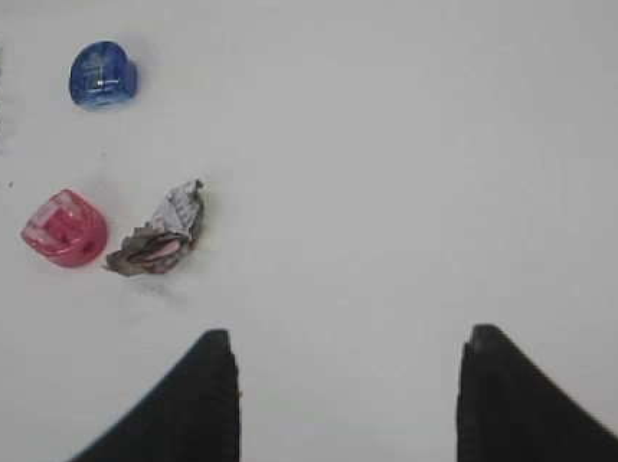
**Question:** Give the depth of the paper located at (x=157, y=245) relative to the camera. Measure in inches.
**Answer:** 14.2

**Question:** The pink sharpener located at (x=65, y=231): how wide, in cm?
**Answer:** 4.1

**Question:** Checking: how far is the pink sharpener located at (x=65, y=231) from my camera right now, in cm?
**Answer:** 38.1

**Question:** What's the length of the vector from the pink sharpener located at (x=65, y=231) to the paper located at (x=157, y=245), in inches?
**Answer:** 2.3

